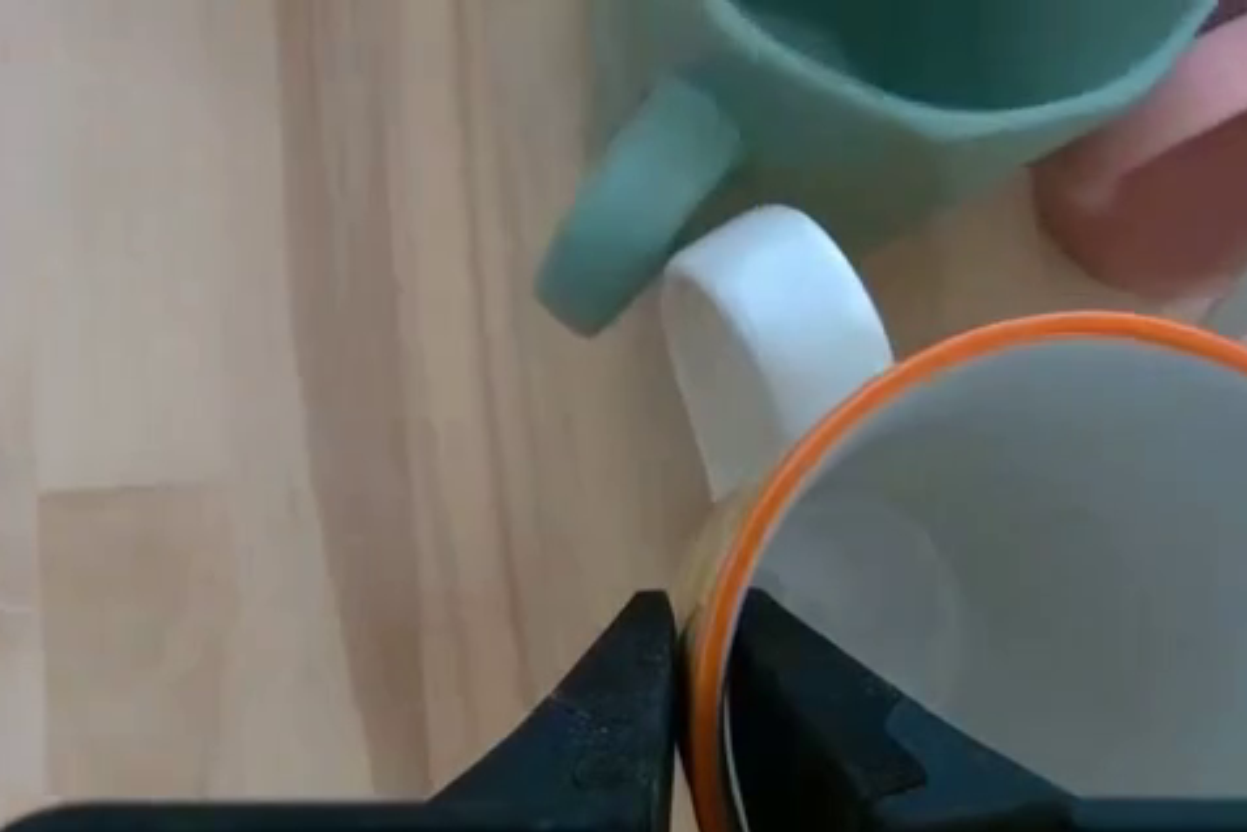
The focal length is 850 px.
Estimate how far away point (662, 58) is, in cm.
11.2
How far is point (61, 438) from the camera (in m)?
0.214
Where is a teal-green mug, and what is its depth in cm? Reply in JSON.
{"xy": [850, 108], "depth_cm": 10.2}
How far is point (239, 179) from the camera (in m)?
0.228
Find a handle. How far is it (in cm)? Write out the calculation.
Location: (675, 147)
Opposite edges: (554, 316), (712, 101)
Apparent size = sqrt((712 - 554)^2 + (316 - 101)^2) = 267 px
True size: about 3.7 cm
Distance = focal length * true size / apparent size = 850 * 3.7 / 267 = 11.8 cm
